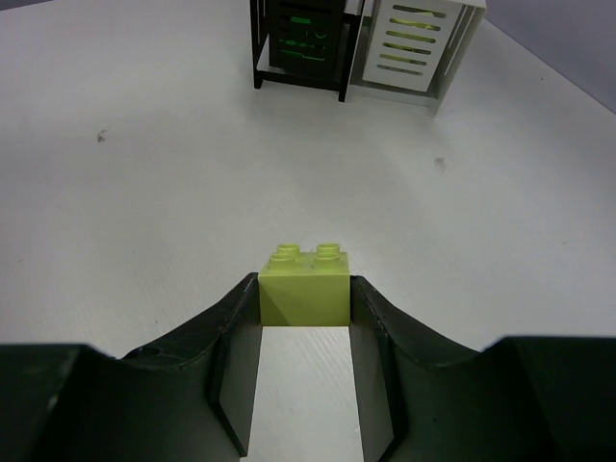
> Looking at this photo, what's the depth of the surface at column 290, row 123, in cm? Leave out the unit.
41.9
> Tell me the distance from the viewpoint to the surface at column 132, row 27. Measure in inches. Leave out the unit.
19.4
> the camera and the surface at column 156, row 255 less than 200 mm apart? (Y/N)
N
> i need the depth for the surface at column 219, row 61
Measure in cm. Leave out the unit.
46.8
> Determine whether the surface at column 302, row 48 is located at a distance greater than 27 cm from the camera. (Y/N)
Y
